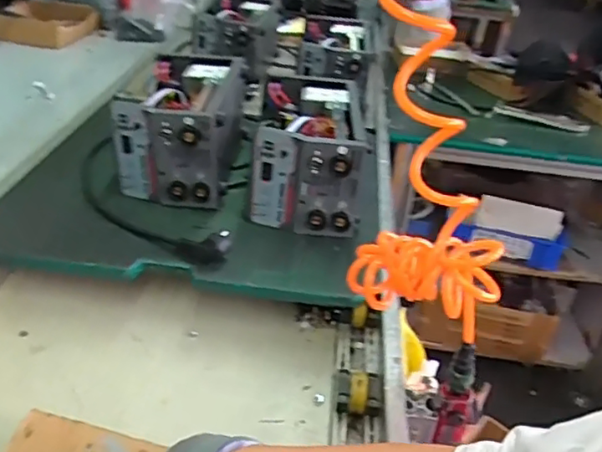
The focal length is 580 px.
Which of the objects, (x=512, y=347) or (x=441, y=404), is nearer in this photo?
(x=441, y=404)

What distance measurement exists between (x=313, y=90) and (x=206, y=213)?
28.9 cm

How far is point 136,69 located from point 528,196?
1.070 metres

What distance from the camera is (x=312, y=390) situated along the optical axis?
28.91 inches

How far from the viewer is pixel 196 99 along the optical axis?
1002 mm

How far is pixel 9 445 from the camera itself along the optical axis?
61.9cm

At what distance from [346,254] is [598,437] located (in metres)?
0.519

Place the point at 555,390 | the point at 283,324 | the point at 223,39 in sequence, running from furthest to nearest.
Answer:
the point at 555,390
the point at 223,39
the point at 283,324

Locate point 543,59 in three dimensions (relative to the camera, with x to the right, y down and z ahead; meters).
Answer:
(0.646, -0.445, 1.547)

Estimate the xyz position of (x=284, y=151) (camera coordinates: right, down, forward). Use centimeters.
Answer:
(-2.3, -10.6, 81.9)

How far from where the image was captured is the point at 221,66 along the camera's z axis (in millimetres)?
1024

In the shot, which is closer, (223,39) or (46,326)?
(46,326)

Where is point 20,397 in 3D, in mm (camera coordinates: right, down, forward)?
(-335, 204, 693)

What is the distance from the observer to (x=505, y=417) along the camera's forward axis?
1.677 meters

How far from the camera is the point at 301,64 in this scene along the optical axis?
4.260ft

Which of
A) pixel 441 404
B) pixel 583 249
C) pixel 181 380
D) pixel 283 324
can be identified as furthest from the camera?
pixel 583 249

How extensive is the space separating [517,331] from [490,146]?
0.576 m

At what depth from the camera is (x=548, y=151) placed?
4.344 feet

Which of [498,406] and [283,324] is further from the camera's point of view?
[498,406]

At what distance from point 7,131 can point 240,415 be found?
0.750 m

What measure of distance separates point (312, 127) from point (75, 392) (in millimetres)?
496

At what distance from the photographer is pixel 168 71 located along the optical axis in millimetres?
1028

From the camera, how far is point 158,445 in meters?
0.643
